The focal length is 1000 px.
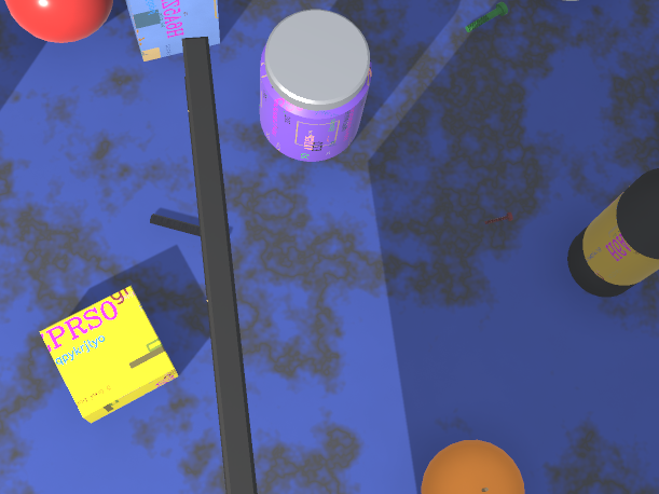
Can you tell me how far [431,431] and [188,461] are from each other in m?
0.18

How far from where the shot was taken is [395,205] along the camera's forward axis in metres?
0.81

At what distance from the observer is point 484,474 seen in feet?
2.26

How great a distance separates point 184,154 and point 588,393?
1.222 feet

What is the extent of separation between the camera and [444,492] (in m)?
0.69

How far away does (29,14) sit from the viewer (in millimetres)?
770

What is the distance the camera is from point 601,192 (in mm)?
826

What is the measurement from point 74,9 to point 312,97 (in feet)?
0.67

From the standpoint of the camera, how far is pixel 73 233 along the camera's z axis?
784mm

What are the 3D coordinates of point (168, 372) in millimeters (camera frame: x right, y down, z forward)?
(-115, 90, 725)

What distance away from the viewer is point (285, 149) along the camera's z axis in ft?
2.62

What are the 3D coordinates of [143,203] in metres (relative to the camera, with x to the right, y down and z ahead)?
(-0.146, -0.034, 0.795)

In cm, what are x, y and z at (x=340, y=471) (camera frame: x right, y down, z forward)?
(0.8, 16.8, 74.7)

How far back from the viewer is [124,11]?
2.755 ft

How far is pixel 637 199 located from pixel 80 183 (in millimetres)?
424

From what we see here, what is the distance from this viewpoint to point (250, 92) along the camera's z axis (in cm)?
82.8
